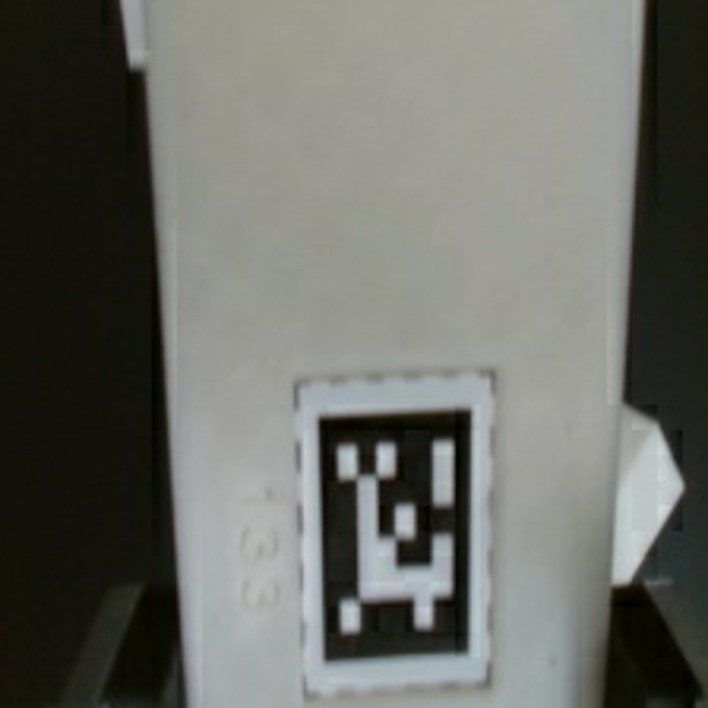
From the camera's viewpoint, the closer of the point at <526, 671> and the point at <58, 33> is the point at <526, 671>.
The point at <248, 175> has a depth from the camera of 63 mm.
A string stretched from the point at <58, 33> to the point at <346, 349> would measure 212 mm.
